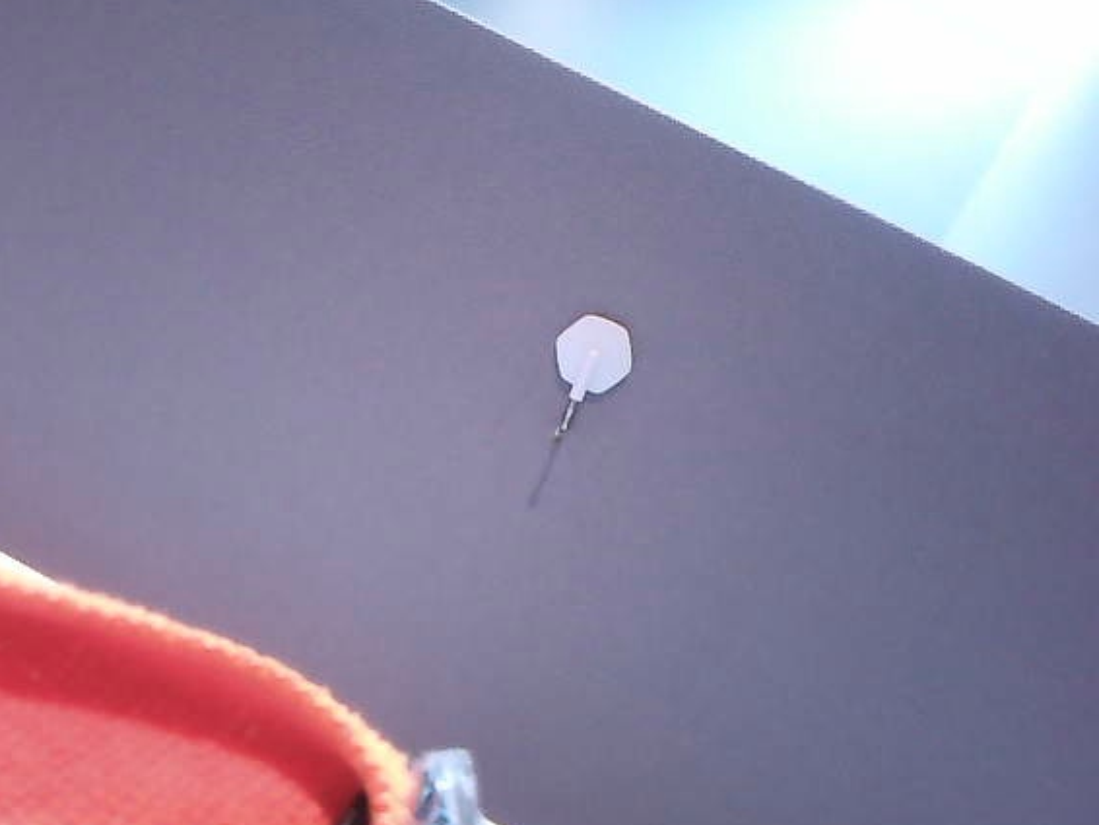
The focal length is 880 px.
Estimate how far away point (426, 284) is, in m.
0.363
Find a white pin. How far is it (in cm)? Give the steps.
Pixel: (593, 354)
Edges: (560, 375), (626, 375)
Size in pixels = 626 − 560 = 66 px
True size ≈ 2.7 cm
Depth = focal length × true size ÷ size in pixels = 880 × 2.7 ÷ 66 = 36.0 cm
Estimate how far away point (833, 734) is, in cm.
38.2
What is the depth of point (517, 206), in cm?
34.6
